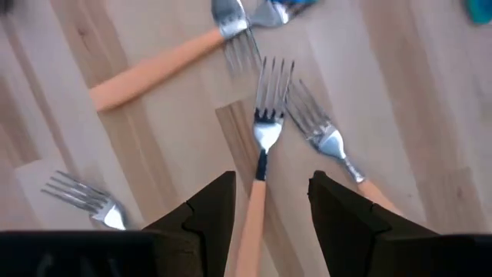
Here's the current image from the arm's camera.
Question: Turn this photo upside down. Is the gripper then to the left or right of the orange handle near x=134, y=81?
Answer: left

Question: Which side should I shove the orange handle from, left or right, so it slides out of the frame across the more distant side edge?
Answer: left

